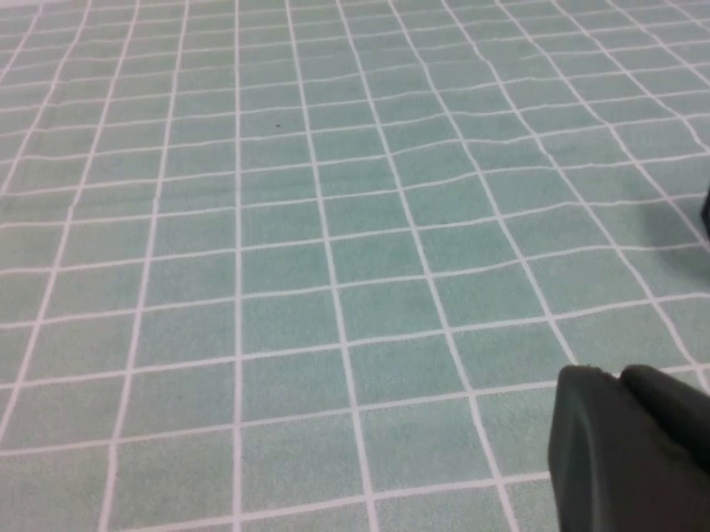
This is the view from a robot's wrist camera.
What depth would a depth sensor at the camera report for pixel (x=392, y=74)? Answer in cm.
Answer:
50.4 cm
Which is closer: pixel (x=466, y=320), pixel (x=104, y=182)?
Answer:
pixel (x=466, y=320)
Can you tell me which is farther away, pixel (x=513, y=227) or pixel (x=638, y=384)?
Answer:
pixel (x=513, y=227)
